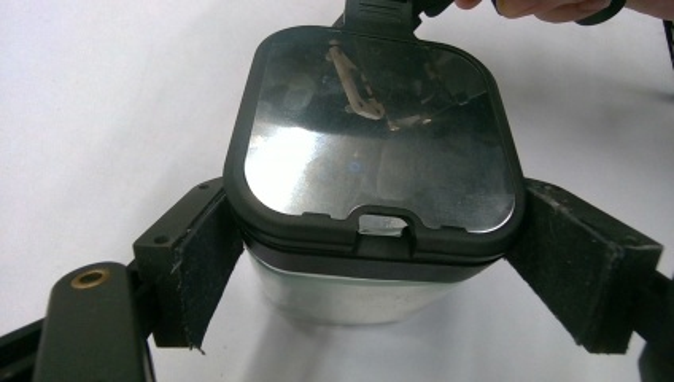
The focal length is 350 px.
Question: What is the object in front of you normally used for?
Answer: It is a container, normally used for storing things inside.

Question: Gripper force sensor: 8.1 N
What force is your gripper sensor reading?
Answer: 8.1 N

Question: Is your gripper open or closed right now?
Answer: It is open, with its two jaws spread apart on either side of the container.

Question: Identify the one closer to the camera: the spot at pixel (425, 83) or the spot at pixel (528, 137).
Answer: Between the spot at pixel (425, 83) and the spot at pixel (528, 137), the one more in the foreground is the spot at pixel (425, 83).

Question: between the lid at (374, 136) and the spot at pixel (479, 24) which is further from camera
Answer: Of the lid at (374, 136) and the spot at pixel (479, 24), the one farther from the camera is the spot at pixel (479, 24).

Question: How far from the camera would you say the spot at pixel (269, 62) is in inches? Roughly is fine.
Answer: The distance between the lens and the spot at pixel (269, 62) is 3 inches.

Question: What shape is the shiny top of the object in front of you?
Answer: It is roughly square with rounded corners.

Question: Range to the spot at pixel (143, 99) in inches? Roughly is fine.
Answer: Seen from the camera, the spot at pixel (143, 99) lies at a depth of 8 inches.

